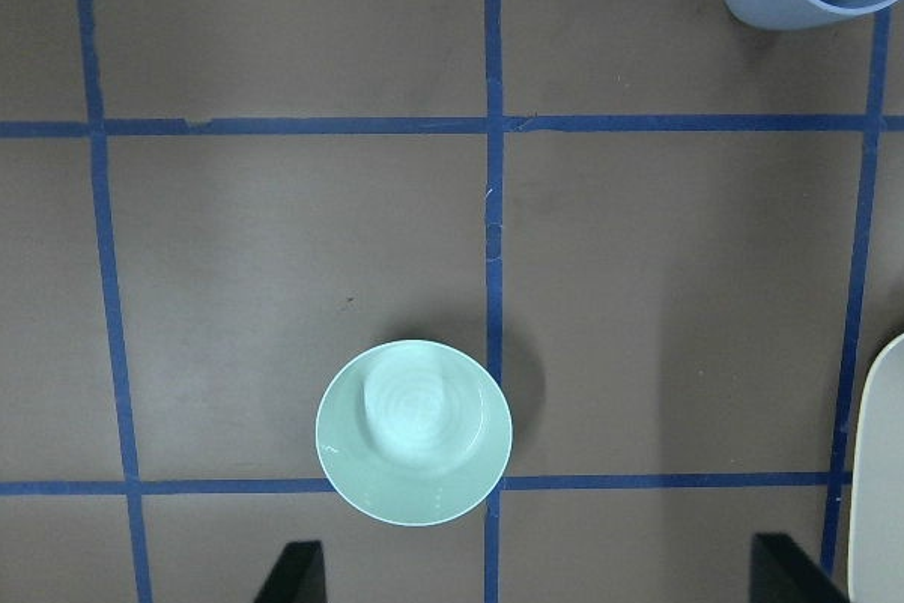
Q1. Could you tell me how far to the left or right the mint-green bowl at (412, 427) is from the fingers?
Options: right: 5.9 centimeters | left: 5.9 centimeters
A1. left: 5.9 centimeters

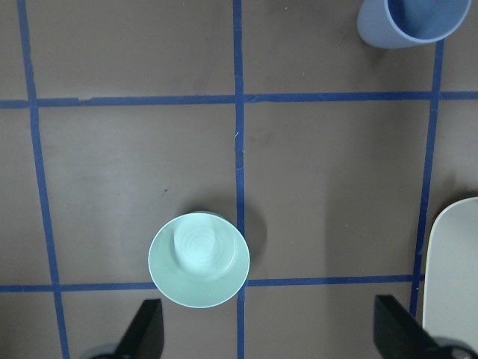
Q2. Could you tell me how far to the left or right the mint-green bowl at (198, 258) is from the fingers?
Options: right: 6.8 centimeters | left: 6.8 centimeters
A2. left: 6.8 centimeters

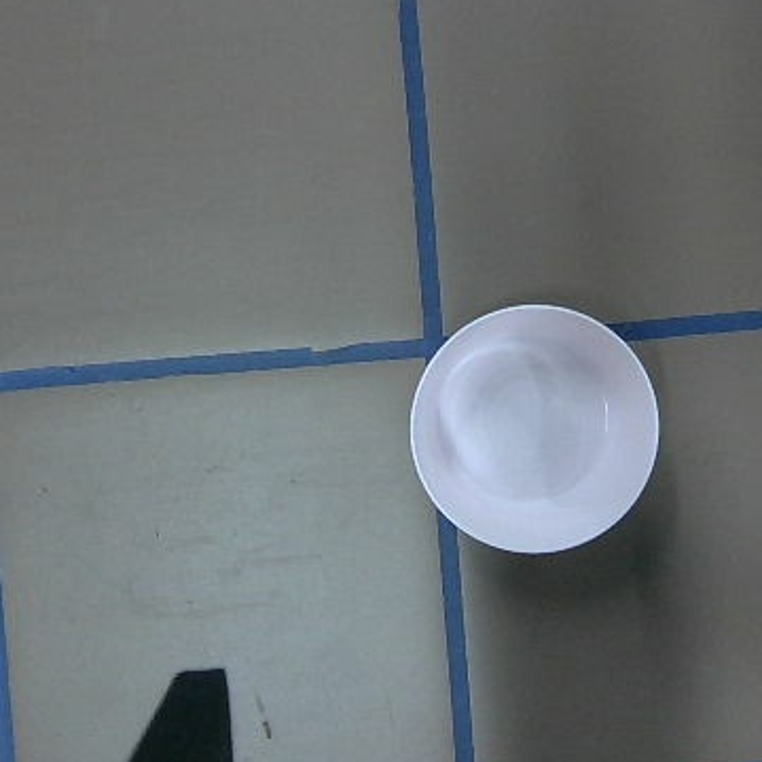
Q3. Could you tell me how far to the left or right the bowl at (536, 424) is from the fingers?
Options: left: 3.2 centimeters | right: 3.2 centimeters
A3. right: 3.2 centimeters

